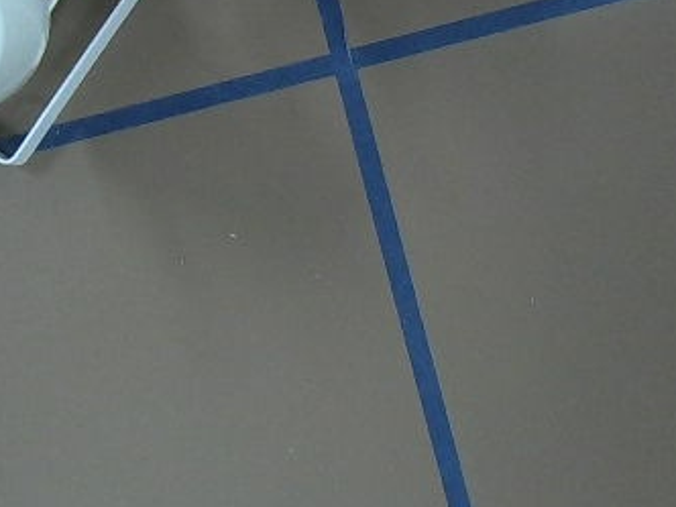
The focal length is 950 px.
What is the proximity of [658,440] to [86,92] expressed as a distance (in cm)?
29.2

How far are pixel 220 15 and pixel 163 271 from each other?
115 mm

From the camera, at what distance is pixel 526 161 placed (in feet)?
1.350

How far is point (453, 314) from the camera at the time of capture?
0.415 metres

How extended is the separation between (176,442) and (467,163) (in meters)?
0.176

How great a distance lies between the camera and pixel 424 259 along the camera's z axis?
414 mm

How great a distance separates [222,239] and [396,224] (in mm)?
76

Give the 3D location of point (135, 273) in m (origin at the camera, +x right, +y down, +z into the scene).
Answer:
(-0.088, 0.009, 0.415)

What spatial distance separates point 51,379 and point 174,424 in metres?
0.057

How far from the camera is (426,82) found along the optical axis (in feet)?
1.346

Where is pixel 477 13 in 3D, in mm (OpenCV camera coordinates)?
(61, -105, 409)

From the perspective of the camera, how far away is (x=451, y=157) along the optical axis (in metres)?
0.412

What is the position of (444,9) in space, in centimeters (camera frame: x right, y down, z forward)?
(4.7, -10.7, 40.9)

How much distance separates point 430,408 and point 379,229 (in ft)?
0.267

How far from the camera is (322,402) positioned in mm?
417

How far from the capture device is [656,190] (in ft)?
1.350

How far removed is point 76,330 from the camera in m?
0.417

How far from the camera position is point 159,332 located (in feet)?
1.366
